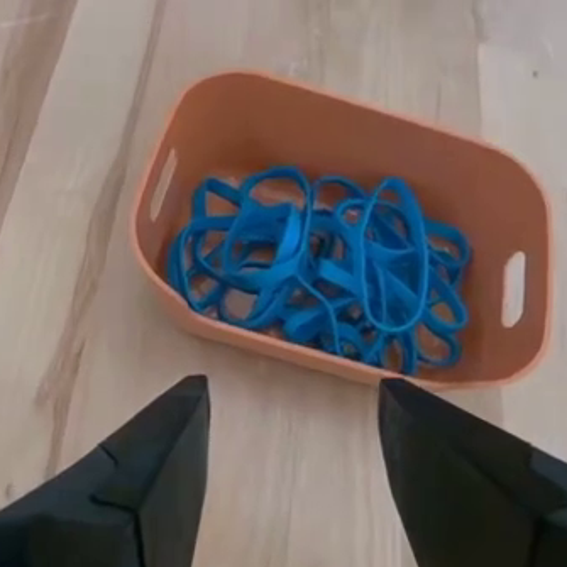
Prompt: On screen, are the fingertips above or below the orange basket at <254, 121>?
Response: below

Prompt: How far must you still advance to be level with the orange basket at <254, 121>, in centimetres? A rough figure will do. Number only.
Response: 15

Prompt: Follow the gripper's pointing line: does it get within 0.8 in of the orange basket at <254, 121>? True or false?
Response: false

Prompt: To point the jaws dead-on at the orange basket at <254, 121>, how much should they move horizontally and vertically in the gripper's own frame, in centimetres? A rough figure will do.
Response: 1 left, then 5 up

